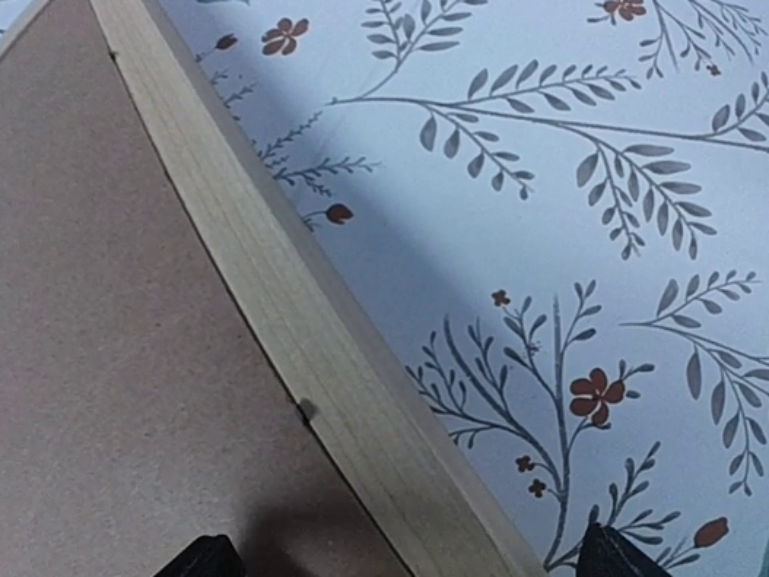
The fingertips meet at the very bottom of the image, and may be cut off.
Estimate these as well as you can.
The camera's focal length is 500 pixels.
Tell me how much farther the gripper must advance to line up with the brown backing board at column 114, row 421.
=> 1.2 in.
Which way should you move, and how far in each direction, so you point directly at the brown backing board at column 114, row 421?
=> 3.0 in left; 0.4 in up.
